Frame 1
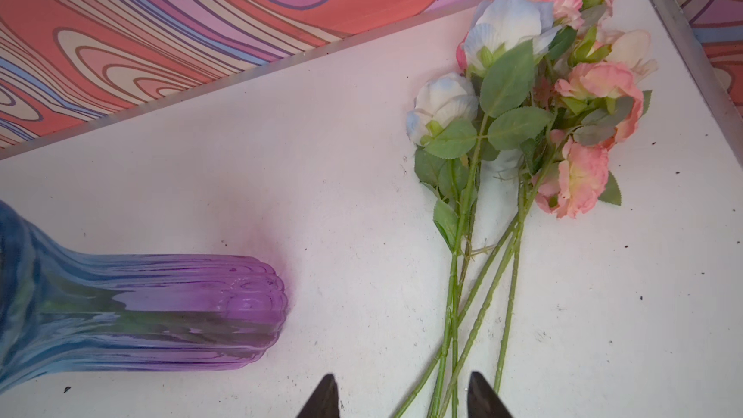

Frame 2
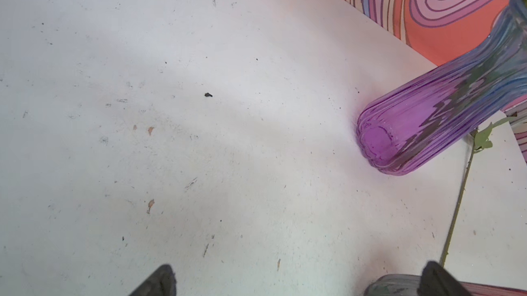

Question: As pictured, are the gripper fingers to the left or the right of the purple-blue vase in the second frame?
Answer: left

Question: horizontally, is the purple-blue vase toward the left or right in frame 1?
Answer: left

